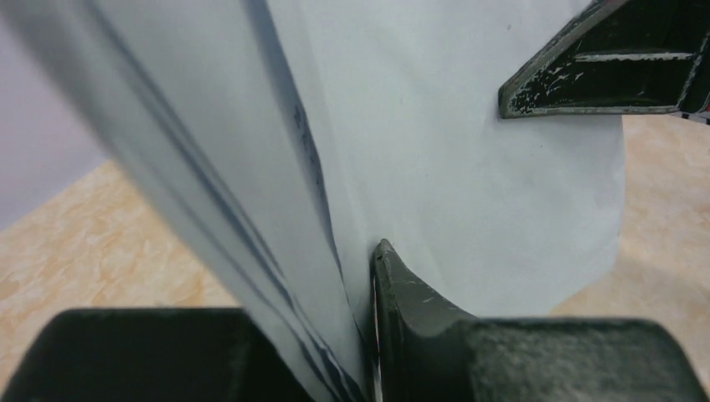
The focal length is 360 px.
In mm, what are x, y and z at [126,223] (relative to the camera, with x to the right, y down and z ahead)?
(-271, 26, 413)

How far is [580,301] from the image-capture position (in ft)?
1.104

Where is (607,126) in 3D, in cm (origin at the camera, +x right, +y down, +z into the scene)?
(13.9, -4.2, 20.3)

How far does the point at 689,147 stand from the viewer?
45.8 centimetres

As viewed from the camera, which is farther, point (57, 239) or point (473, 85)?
point (57, 239)

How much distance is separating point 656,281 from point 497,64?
330 millimetres

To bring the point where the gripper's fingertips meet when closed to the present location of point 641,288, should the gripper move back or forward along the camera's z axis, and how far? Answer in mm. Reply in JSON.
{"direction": "forward", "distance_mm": 193}

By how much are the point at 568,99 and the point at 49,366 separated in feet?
0.611

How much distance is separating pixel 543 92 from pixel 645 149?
1.374 ft

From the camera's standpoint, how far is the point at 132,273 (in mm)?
371

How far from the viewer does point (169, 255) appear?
1.258 feet

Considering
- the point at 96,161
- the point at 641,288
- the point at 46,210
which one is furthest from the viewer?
the point at 96,161

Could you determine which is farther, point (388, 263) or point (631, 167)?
point (631, 167)

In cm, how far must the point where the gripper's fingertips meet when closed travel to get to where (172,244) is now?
32.1

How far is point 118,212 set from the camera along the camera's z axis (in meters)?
0.424

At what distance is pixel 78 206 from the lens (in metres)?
0.431

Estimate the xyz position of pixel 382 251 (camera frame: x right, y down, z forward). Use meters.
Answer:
(0.007, 0.018, 0.126)

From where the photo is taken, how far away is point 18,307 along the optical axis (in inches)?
13.85

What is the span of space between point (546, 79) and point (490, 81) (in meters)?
0.023

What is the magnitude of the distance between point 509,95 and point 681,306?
1.071ft

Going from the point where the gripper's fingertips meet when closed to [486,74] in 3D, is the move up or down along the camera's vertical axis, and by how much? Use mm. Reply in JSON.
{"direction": "up", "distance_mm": 72}

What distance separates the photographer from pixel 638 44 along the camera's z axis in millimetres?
154

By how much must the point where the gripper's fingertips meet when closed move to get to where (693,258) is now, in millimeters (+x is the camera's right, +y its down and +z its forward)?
(335, 38, 211)

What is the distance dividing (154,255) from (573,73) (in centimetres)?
40.4

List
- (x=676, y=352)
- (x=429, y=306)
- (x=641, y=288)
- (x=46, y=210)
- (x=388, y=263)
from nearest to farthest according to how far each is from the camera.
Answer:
1. (x=676, y=352)
2. (x=429, y=306)
3. (x=388, y=263)
4. (x=641, y=288)
5. (x=46, y=210)

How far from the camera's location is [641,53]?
151 millimetres

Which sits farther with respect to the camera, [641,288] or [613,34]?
[641,288]
